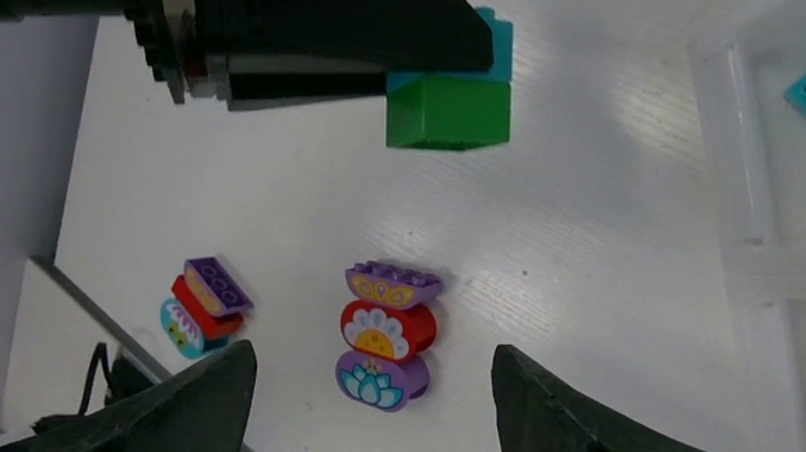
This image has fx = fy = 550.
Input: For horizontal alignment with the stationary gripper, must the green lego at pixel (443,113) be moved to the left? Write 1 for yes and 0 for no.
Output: 1
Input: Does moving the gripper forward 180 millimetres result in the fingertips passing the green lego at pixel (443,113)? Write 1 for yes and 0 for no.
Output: 1
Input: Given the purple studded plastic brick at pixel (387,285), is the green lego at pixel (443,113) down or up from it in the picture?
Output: Up.
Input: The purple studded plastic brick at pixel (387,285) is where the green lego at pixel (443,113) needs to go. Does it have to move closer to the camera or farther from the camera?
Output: Farther.
